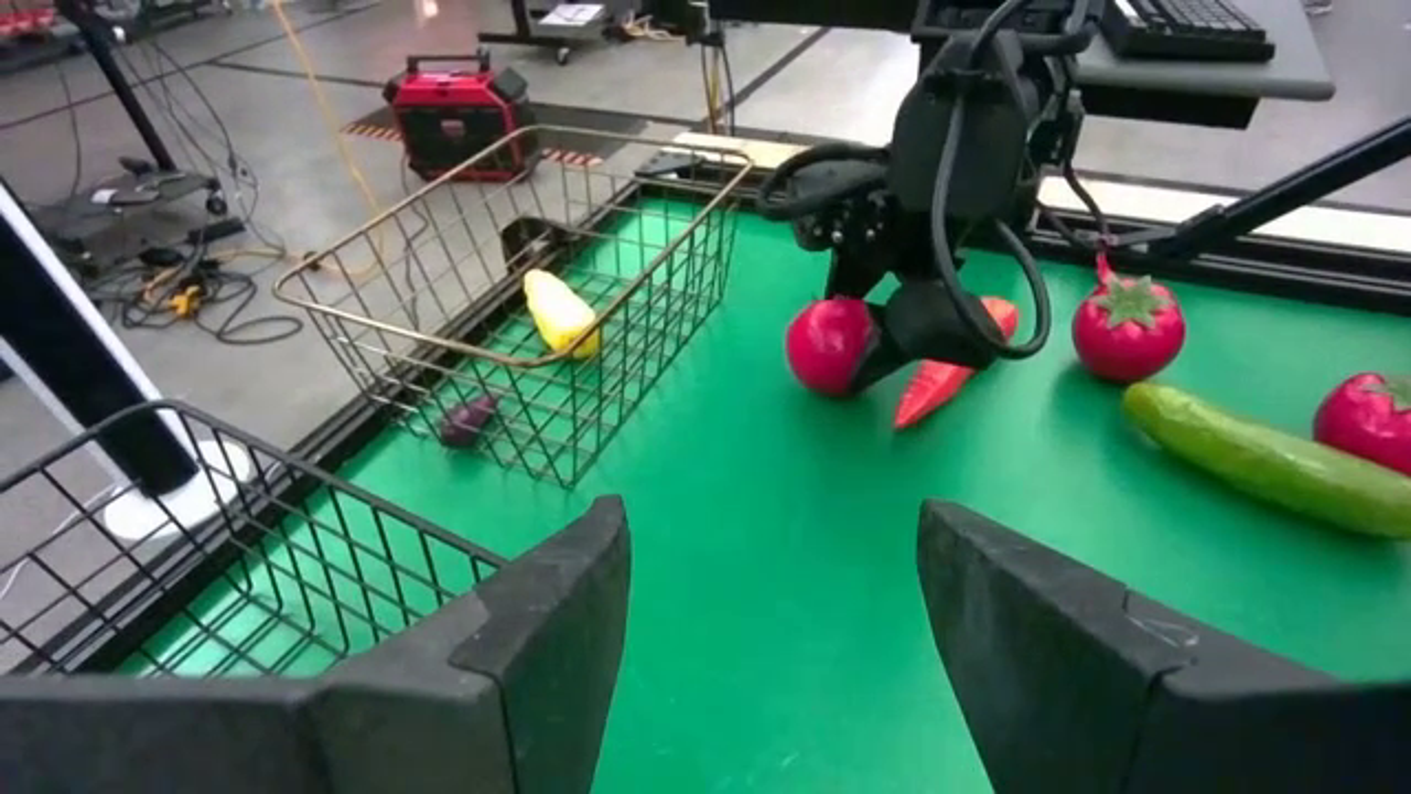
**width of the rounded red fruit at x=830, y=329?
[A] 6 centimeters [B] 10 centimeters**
A

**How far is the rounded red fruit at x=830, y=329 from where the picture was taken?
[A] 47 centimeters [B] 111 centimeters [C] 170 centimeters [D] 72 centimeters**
A

